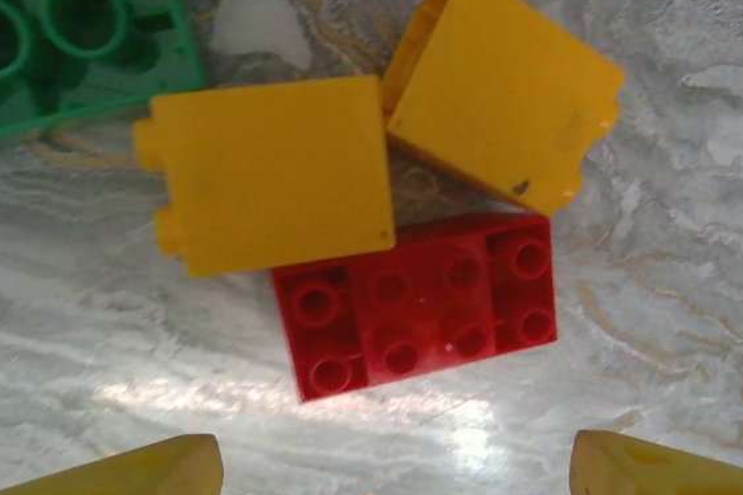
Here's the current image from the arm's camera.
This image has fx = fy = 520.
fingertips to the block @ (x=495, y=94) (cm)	7
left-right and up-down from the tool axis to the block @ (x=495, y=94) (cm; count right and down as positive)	[2, -6]
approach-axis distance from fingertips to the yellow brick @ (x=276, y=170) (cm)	2
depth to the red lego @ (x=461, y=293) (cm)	12
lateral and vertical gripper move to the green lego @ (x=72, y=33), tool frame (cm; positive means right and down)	[-6, -7]
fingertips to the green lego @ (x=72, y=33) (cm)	10
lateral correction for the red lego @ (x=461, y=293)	right
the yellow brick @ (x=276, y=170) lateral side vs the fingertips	left
